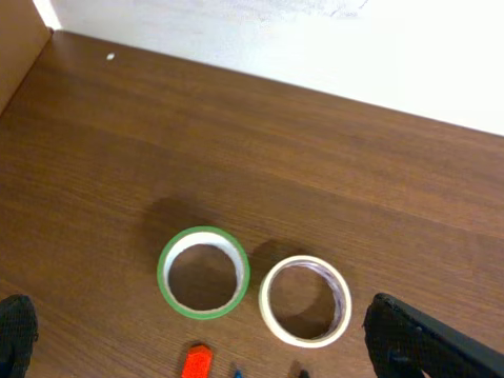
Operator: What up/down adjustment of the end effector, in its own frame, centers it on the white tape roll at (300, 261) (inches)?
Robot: Go 6.3 inches down.
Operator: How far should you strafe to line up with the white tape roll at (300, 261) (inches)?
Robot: Just about 4.1 inches right.
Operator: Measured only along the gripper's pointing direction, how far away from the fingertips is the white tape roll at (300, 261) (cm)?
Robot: About 22.8 centimeters along the axis.
